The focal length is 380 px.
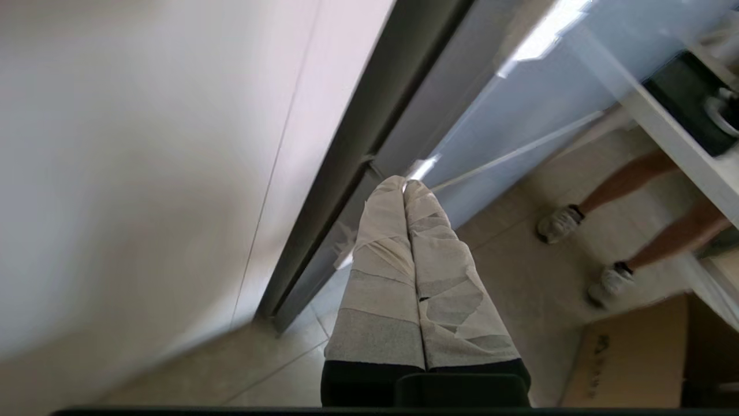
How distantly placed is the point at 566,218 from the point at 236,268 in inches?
60.85

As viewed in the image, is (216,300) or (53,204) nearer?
(53,204)

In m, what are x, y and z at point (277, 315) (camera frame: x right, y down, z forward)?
(-0.235, 0.291, 1.055)

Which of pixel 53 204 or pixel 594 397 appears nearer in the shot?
pixel 53 204

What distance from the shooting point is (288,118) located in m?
0.36

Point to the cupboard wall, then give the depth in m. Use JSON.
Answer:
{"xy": [144, 173], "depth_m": 0.305}

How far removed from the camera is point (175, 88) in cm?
25.7

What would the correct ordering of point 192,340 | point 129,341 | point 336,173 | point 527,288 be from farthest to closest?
point 527,288
point 192,340
point 129,341
point 336,173

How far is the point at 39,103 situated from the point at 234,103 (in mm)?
119

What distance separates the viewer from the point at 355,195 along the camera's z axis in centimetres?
50.0

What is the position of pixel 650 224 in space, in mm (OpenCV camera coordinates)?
(1623, 93, 2161)

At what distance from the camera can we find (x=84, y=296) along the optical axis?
404 millimetres

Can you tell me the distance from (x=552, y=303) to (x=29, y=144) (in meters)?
1.73

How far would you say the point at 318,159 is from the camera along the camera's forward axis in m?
0.47

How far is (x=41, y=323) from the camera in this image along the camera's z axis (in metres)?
0.40

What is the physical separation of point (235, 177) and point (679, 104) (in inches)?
35.38

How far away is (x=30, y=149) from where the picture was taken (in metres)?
0.23

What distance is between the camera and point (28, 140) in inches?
8.89
